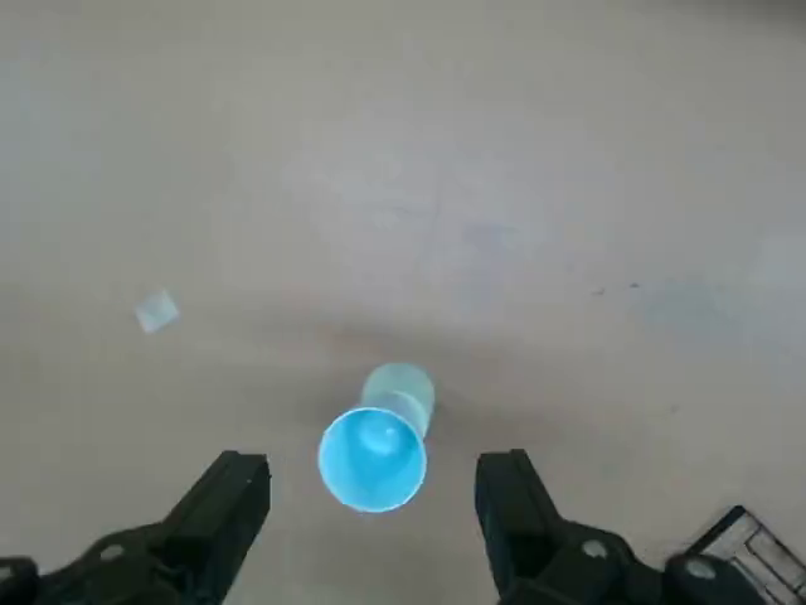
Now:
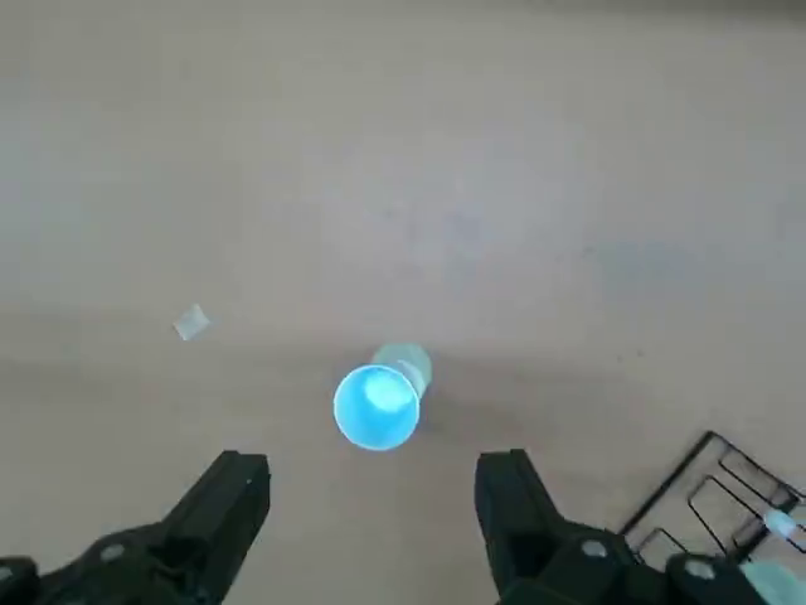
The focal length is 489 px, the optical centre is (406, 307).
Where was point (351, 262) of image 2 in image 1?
[356, 264]
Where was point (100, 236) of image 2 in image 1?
[55, 194]
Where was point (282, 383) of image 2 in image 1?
[257, 395]
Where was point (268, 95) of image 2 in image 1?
[280, 50]
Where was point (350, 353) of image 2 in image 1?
[341, 370]
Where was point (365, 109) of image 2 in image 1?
[395, 83]
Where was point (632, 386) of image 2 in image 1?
[660, 445]
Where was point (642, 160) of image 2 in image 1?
[710, 188]
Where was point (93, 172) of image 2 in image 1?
[55, 114]
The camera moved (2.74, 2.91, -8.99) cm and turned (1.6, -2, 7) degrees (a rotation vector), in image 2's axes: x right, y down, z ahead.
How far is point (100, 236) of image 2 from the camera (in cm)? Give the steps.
Same point in image 1: (55, 194)
Lens distortion: small
Without the rotation = (55, 194) rotated by (-1.6, 2, -7) degrees = (72, 252)
Disparity in x = 72 − 100 = -28 px
Pixels from centre = 72 − 406 = -334 px
Depth = (focal length × move right − pixels from centre × move ahead) / disparity = (489 × 2.74 − (-334) × (-8.99)) / (-28) = (1339.86 − 3002.66) / (-28) = -1662.8 / (-28) = 59.4 cm
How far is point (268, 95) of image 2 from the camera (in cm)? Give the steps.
Same point in image 1: (280, 50)
Lens distortion: small
Without the rotation = (280, 50) rotated by (-1.6, 2, -7) degrees = (271, 85)
Disparity in y = 85 − 95 = -10 px
Pixels from centre = 85 − 307 = -222 px
Depth = (focal length × move down − pixels from centre × move ahead) / disparity = (489 × 2.91 − (-222) × (-8.99)) / (-10) = (1422.99 − 1995.78) / (-10) = -572.79 / (-10) = 57.3 cm
